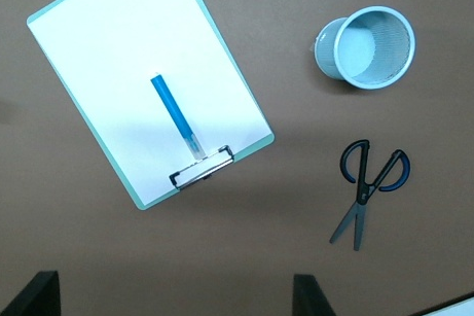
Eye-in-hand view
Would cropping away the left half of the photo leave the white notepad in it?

No

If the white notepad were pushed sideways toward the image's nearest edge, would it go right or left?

Left

